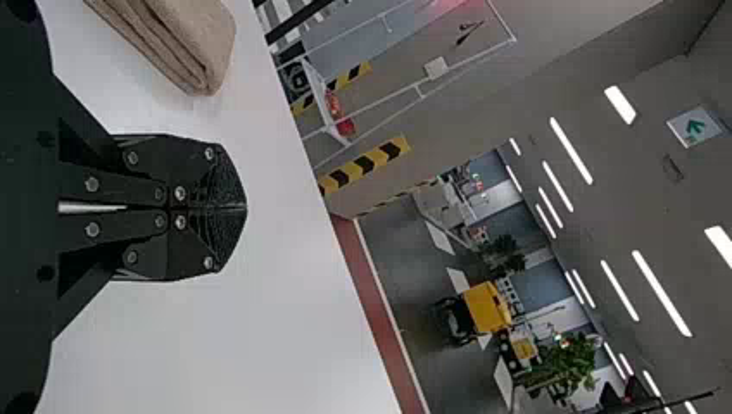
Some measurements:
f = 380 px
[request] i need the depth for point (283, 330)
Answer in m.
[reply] 0.39 m
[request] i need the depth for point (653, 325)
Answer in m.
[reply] 6.45 m
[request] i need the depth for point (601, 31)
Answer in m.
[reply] 2.00 m
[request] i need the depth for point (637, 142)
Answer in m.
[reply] 3.84 m
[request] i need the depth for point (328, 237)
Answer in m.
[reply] 0.59 m
